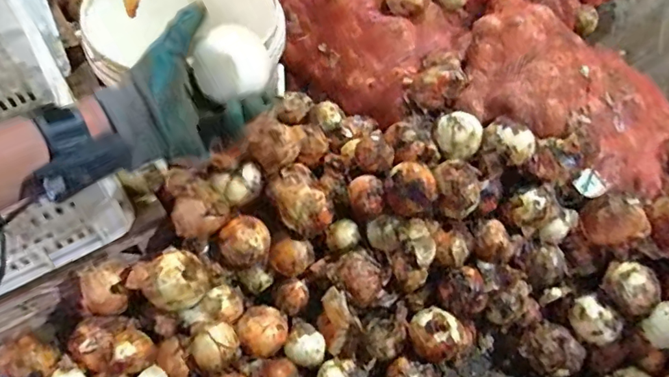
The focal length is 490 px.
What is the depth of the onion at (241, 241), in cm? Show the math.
Edge pixels: (217, 242), (271, 241)
Physical size ≈ 9.2 cm
Apparent size = sqrt((271 - 217)^2 + (242 - 241)^2) = 54 px
Depth = focal length * physical size / apparent size = 490 * 9.2 / 54 = 83.5 cm
